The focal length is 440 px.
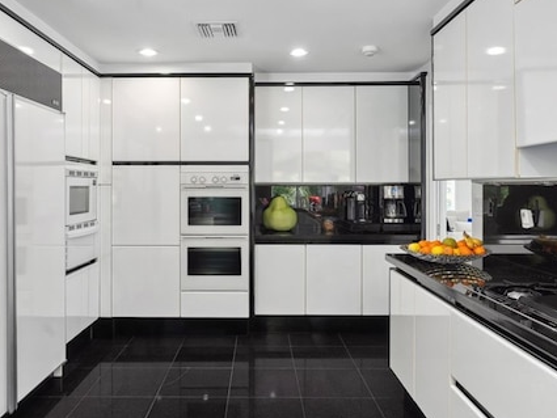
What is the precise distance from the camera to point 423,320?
226cm

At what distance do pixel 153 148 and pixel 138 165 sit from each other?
0.69ft

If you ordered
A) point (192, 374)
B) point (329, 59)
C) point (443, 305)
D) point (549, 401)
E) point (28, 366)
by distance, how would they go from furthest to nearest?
1. point (329, 59)
2. point (192, 374)
3. point (28, 366)
4. point (443, 305)
5. point (549, 401)

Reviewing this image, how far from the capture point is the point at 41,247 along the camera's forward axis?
2527 mm

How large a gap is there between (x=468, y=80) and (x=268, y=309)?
2641mm

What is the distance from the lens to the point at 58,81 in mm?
3093

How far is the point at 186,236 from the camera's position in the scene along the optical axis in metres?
3.99

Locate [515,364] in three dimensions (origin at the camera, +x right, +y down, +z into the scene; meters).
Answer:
(0.74, 0.49, 1.44)

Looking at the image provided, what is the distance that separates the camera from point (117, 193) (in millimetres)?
3972

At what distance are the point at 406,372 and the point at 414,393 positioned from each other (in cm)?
15

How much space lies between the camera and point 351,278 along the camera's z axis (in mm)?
4175

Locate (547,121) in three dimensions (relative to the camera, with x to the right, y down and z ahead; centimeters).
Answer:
(106, -35, 180)

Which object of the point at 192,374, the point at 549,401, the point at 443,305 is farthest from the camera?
the point at 192,374

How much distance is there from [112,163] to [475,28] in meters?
3.05

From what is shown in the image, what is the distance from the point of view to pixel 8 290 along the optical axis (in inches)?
87.4

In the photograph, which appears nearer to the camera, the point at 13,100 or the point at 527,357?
the point at 527,357

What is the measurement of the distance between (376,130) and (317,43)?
1.23 meters

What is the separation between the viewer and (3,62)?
2.34 metres

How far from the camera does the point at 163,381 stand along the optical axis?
10.0 feet

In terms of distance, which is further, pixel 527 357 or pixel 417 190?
pixel 417 190

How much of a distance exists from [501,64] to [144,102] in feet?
9.62

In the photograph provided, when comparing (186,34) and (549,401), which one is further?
(186,34)

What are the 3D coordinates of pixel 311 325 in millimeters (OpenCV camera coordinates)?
(301, 1091, 4220)
